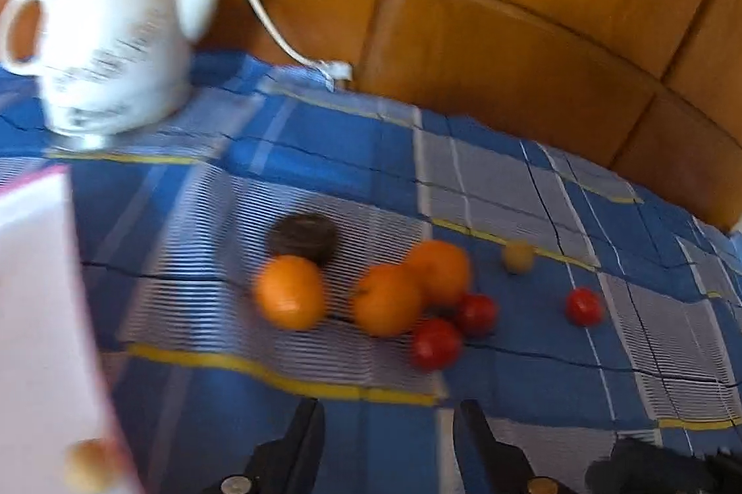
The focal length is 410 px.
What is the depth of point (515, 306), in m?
0.28
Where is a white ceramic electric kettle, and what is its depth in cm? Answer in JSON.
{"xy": [121, 24], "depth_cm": 20.0}
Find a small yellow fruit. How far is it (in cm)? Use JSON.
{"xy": [516, 256], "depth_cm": 28.6}
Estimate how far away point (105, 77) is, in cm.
22.1
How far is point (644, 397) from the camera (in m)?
0.26
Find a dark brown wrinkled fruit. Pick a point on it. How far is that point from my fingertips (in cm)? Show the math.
Where the fingertips would meet: pixel (386, 409), depth ≈ 13.1 cm
Dark brown wrinkled fruit: pixel (304, 235), depth ≈ 22.5 cm
Ahead = object depth − fingertip depth = 22.5 − 13.1 = 9.4 cm
Right of the fingertips ≈ -4.7 cm
Down from the fingertips ≈ -7.4 cm
Straight-line distance = √(ahead² + right² + down²) = √(9.4² + (-4.7)² + (-7.4)²) = 12.9 cm
